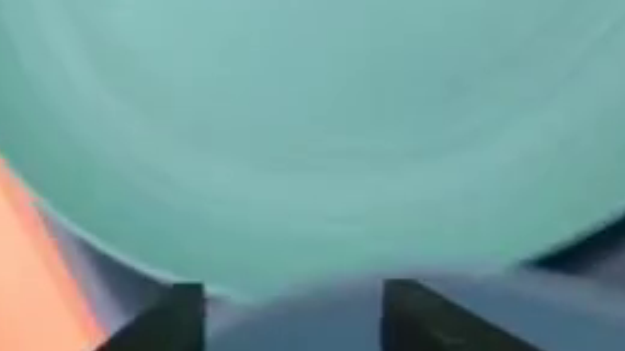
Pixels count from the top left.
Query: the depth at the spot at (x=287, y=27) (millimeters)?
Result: 208
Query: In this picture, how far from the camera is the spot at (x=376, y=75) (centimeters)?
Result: 19.6
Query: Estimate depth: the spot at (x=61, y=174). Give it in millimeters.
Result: 203
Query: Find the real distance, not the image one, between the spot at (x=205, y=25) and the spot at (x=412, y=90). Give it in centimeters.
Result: 6.4
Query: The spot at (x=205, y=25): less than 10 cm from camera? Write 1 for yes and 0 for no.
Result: 0
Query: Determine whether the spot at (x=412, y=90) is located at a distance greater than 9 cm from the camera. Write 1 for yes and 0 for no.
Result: 1
